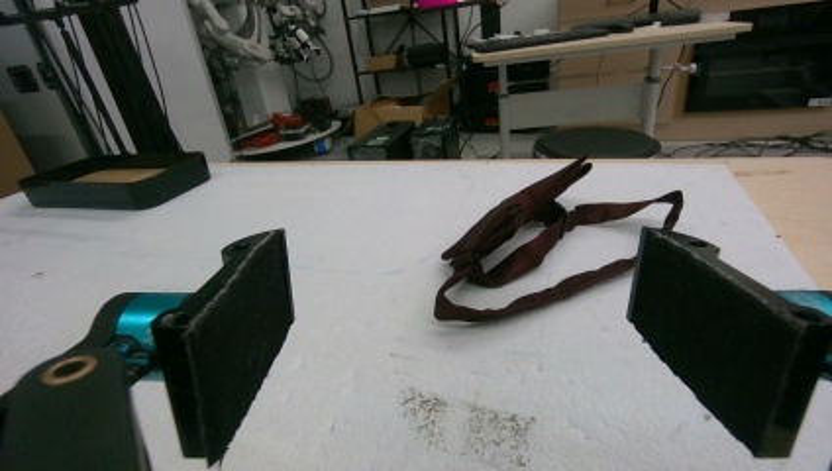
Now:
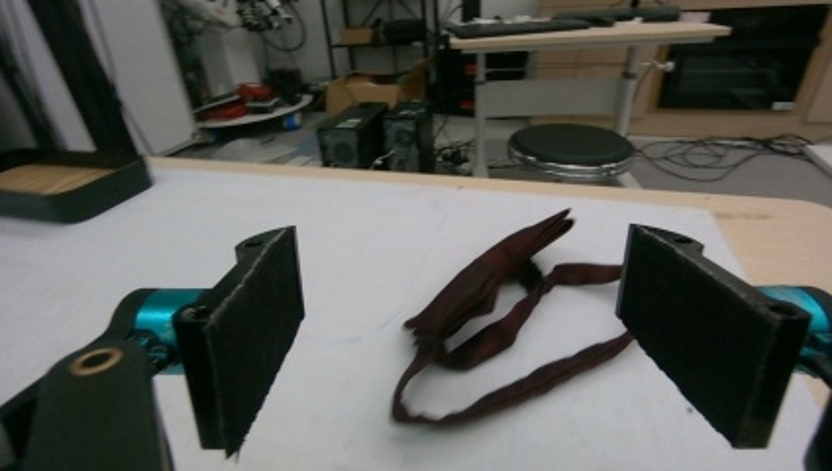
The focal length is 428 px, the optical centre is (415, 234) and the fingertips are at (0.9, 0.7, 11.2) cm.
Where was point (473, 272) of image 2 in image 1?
[502, 209]
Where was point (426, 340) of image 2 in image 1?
[462, 257]
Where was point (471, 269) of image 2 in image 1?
[501, 207]
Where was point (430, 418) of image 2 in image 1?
[472, 310]
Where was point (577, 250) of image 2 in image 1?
[597, 196]
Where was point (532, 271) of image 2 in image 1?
[556, 210]
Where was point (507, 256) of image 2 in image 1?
[531, 197]
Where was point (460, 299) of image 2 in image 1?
[492, 227]
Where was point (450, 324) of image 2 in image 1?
[483, 244]
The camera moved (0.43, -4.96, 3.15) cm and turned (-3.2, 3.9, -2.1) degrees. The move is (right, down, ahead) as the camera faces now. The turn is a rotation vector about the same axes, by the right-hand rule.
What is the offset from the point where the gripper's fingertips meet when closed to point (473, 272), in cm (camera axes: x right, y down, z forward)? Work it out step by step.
Same point in image 1: (502, 209)
Lens distortion: small
Corrected for the turn = (502, 209) rotated by (3.2, -3.9, 2.1) degrees = (474, 188)
Shift in y = 188 − 272 = -84 px
Pixels from centre = 188 − 234 = -46 px
Depth = (focal length × move down − pixels from centre × move ahead) / shift = (428 × (-4.96) − (-46) × 3.15) / (-84) = (-2122.88 − (-144.9)) / (-84) = -1977.98 / (-84) = 23.5 cm
Right of the camera = (x − centre x) × depth / focal length = (473 − 415) × 23.5 / 428 = 3.2 cm
Down from the camera = (y − centre y) × depth / focal length = (272 − 234) × 23.5 / 428 = 2.1 cm
From the fingertips = (right, down, depth) − fingertips = (3.2, 2.1, 23.5) − (0.9, 0.7, 11.2) = (2.3, 1.4, 12.3) cm
Between the fingers? no
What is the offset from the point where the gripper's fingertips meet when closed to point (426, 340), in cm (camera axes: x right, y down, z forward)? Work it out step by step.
Same point in image 1: (462, 257)
Lens distortion: small
Corrected for the turn = (462, 257) rotated by (3.2, -3.9, 2.1) degrees = (432, 234)
Shift in y = 234 − 340 = -106 px
Pixels from centre = 234 − 234 = 0 px
Depth = (focal length × move down − pixels from centre × move ahead) / shift = (428 × (-4.96) − 0 × 3.15) / (-106) = (-2122.88 − 0) / (-106) = -2122.88 / (-106) = 20.0 cm
Right of the camera = (x − centre x) × depth / focal length = (426 − 415) × 20.0 / 428 = 0.5 cm
Down from the camera = (y − centre y) × depth / focal length = (340 − 234) × 20.0 / 428 = 5.0 cm
From the fingertips = (right, down, depth) − fingertips = (0.5, 5.0, 20.0) − (0.9, 0.7, 11.2) = (-0.4, 4.3, 8.8) cm
Between the fingers? no
